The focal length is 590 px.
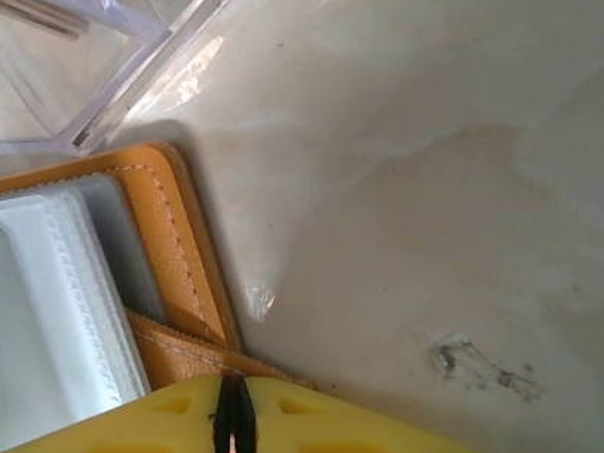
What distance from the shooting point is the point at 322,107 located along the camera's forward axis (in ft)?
0.250

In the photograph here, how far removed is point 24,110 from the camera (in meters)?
0.103

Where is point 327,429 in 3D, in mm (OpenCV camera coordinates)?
(3, 25, 74)

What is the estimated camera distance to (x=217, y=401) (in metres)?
0.081

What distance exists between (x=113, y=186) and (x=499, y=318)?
5.9 cm

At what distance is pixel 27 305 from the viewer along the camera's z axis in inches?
3.80

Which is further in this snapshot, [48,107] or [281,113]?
[48,107]

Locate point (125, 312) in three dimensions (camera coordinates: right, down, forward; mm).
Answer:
(-29, 14, 95)

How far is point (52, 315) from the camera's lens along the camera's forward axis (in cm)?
9.4

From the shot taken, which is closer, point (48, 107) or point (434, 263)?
point (434, 263)

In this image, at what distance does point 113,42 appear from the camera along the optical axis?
0.088 meters

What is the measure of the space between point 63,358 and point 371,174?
6.0 centimetres

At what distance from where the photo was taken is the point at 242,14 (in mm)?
77

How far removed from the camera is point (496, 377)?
7.8cm

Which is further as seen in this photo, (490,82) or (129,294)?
(129,294)

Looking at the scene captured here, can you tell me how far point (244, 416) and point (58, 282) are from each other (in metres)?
0.036

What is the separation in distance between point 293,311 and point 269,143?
26 mm
